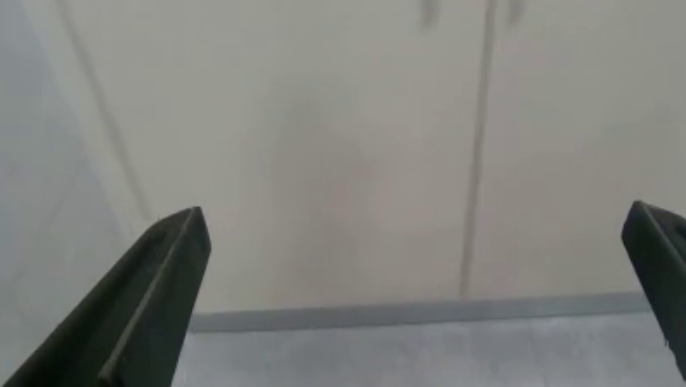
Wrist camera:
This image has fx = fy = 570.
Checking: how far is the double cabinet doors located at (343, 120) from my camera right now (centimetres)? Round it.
around 61 cm
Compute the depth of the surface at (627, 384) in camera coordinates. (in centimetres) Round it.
around 78 cm
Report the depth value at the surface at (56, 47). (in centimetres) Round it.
around 56 cm
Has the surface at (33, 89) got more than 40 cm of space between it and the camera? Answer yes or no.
yes
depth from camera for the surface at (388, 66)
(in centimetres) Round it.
around 57 cm
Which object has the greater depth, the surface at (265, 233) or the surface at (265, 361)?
the surface at (265, 361)
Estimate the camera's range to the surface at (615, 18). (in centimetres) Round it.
around 54 cm
